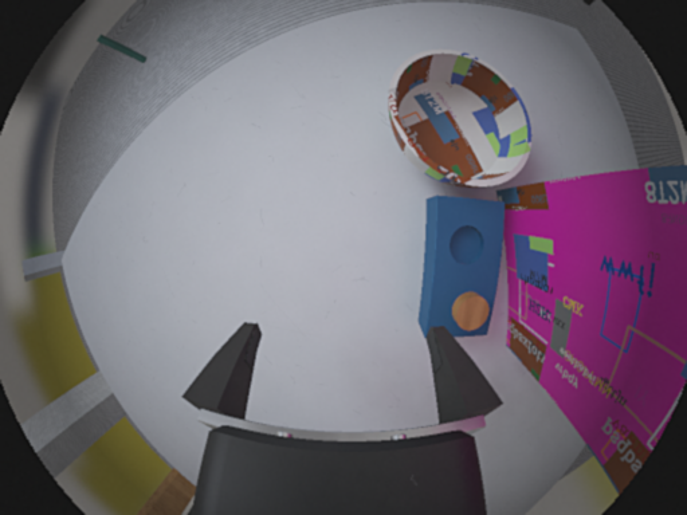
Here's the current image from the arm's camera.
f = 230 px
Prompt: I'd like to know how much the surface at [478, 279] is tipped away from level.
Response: roughly 0°

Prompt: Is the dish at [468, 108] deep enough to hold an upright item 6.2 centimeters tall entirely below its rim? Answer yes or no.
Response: no

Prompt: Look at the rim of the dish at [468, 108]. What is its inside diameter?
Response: roughly 8.8 centimeters

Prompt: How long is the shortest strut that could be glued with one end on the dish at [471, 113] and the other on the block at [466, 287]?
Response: roughly 0.7 centimeters

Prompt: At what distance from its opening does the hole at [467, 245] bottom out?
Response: roughly 0.5 centimeters

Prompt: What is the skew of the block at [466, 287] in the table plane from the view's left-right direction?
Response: roughly 90°

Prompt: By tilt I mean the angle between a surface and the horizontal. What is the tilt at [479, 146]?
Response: roughly 0°

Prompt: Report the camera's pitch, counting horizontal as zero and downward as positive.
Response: roughly 78°

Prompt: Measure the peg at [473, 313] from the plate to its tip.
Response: roughly 0.9 centimeters

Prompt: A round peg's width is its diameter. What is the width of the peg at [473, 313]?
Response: roughly 2.2 centimeters

